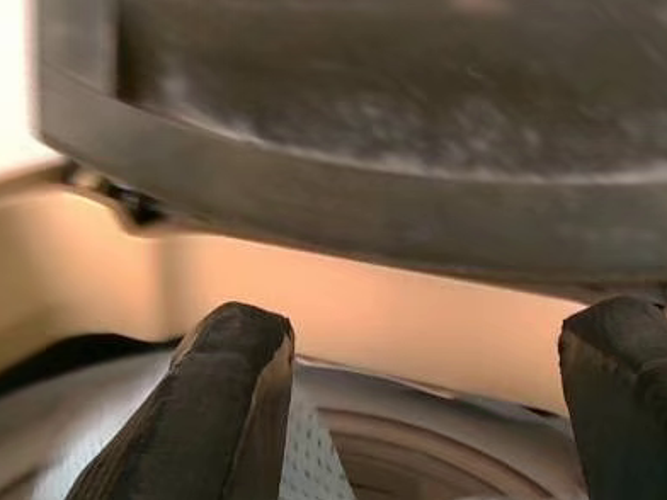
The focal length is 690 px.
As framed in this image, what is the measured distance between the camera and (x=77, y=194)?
42.5 centimetres

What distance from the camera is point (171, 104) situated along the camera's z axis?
15.95 inches

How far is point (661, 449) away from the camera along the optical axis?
0.215ft

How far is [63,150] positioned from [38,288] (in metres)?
0.086

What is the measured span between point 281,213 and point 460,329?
0.116 metres

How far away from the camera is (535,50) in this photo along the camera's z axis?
12.68 inches

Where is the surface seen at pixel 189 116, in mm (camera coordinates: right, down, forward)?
(-81, -75, 402)

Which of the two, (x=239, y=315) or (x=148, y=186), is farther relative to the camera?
(x=148, y=186)

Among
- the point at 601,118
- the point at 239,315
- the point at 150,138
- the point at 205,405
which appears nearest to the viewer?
the point at 205,405

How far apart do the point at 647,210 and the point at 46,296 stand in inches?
13.70

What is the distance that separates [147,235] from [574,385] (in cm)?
36.2

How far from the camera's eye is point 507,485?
370mm

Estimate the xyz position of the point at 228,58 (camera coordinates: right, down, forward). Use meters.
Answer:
(-0.056, -0.104, 0.386)

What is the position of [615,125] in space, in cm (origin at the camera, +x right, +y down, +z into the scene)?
(12.9, -5.7, 31.4)

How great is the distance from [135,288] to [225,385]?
0.380 m

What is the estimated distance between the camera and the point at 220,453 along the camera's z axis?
0.062 metres

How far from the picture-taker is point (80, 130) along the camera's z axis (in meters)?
0.429

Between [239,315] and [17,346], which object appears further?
[17,346]

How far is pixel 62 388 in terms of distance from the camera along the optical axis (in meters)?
0.439

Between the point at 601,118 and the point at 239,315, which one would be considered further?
the point at 601,118

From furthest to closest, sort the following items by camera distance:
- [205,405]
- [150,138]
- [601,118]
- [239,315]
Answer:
[150,138] → [601,118] → [239,315] → [205,405]

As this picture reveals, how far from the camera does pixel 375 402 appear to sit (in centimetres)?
41.1

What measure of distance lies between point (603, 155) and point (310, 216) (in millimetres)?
153
